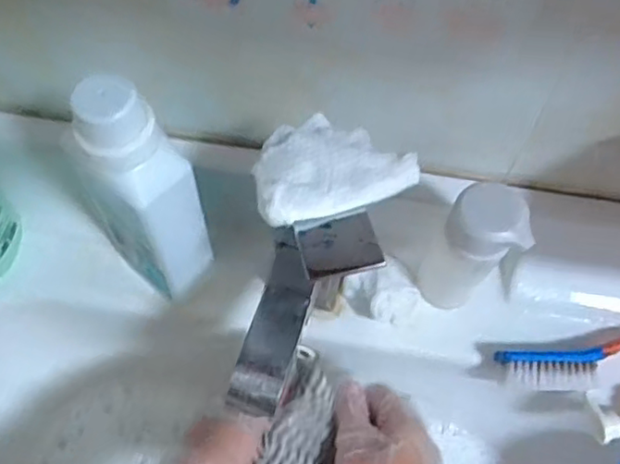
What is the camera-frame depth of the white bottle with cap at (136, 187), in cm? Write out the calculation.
Edge pixels: (80, 80), (194, 280)
True size across the view ~ 14.5 cm
Apparent size = sqrt((194 - 80)**2 + (280 - 80)**2) = 230 px
Focal length ~ 640 px
Distance = focal length * true size / apparent size = 640 * 14.5 / 230 = 40.3 cm
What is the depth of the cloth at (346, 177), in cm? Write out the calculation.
Edge pixels: (256, 200), (416, 154)
True size across the view ~ 9.1 cm
Apparent size = sqrt((416 - 256)**2 + (200 - 154)**2) = 166 px
Distance = focal length * true size / apparent size = 640 * 9.1 / 166 = 35.1 cm
